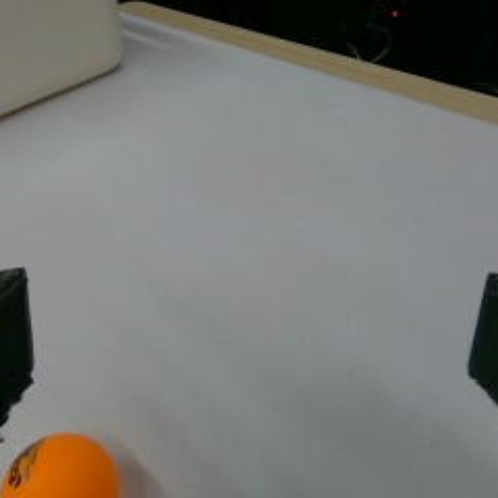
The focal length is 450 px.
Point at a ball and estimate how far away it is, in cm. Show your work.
Pixel: (59, 467)
Edge pixels: (11, 465), (117, 465)
Size in pixels = 117 - 11 = 106 px
Actual size ≈ 3.5 cm
Distance = focal length × actual size / size in pixels = 450 × 3.5 / 106 = 14.9 cm
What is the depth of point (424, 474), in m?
0.173
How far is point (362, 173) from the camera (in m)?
0.315
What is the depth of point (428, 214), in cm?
28.0
